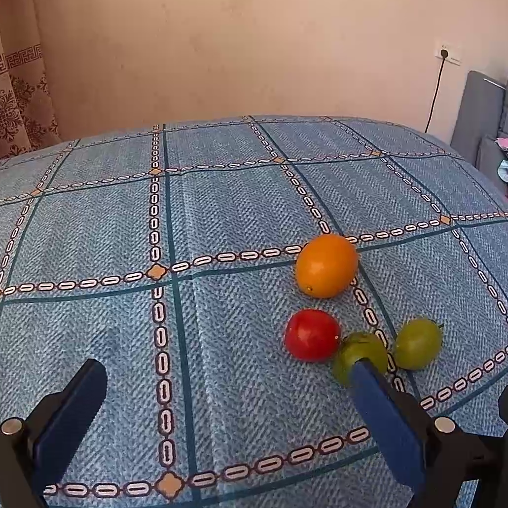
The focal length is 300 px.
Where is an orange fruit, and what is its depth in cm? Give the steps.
Position in the image: (326, 267)
Endpoints: (305, 246), (346, 287)
Size in pixels = √((346 - 305)² + (287 - 246)²) = 58 px
Actual size ≈ 3.4 cm
Distance from the camera = focal length · actual size / size in pixels = 300 · 3.4 / 58 = 17.6 cm
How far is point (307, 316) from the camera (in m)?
0.146
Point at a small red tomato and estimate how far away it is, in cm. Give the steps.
Position in the image: (312, 336)
Endpoints: (284, 334), (340, 337)
Size in pixels = √((340 - 284)² + (337 - 334)²) = 56 px
Actual size ≈ 2.8 cm
Distance from the camera = focal length · actual size / size in pixels = 300 · 2.8 / 56 = 15.0 cm
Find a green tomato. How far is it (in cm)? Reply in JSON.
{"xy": [419, 342], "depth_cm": 13.5}
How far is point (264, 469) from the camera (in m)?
0.118
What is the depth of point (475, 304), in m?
0.169
